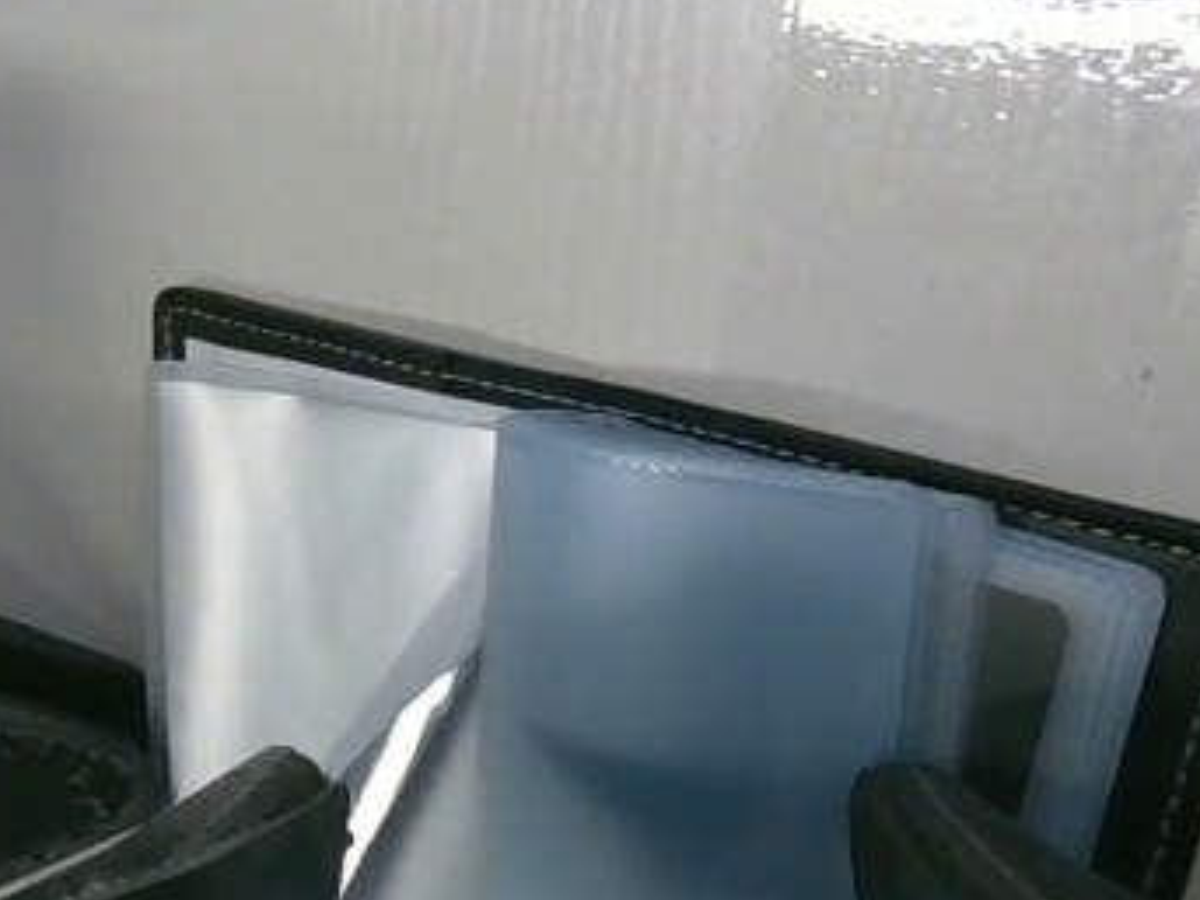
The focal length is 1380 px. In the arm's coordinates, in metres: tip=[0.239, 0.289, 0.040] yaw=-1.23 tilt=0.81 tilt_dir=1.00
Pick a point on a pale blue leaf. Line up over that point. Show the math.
Pale blue leaf: pixel (680, 803)
Spot straight below the gripper: (660, 751)
Error right in the image ≈ 0.002 m
Error up in the image ≈ -0.006 m
Image right, in the arm's axes = (cos(yaw), sin(yaw)) = (cos(-1.23), sin(-1.23)) = (0.334, -0.942)
Image up, in the arm's axes = (-sin(yaw), cos(yaw)) = (0.942, 0.334)
Move = error right × image right + error up × image up = 0.002 × (0.334, -0.942) + (-0.006) × (0.942, 0.334) = (-0.005, -0.004) m
New position = tip + move = (0.239, 0.289) + (-0.005, -0.004) = (0.234, 0.285) m
Distance to move = √((-0.005)² + (-0.004)²) = 0.006 m
Lined up before the move (within 0.02 m)? 0.006 < 0.02, so yes
